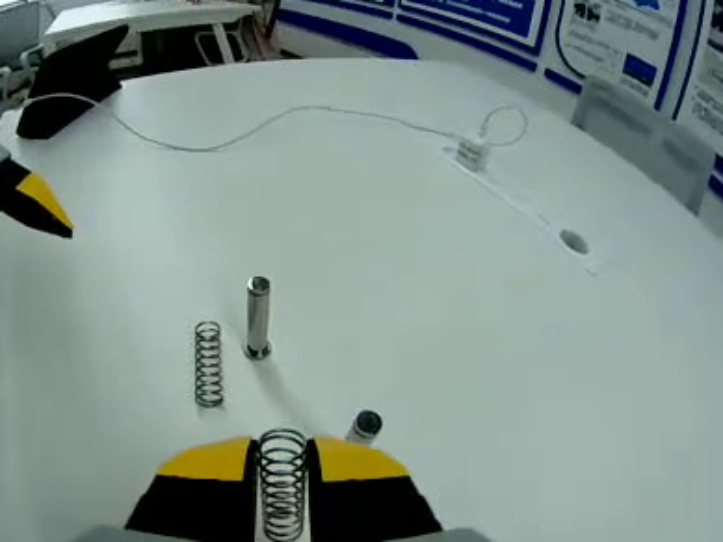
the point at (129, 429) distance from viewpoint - 17.0cm.
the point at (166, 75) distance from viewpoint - 60.0cm.
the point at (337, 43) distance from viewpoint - 309.3cm.
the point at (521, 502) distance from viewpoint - 18.6cm.
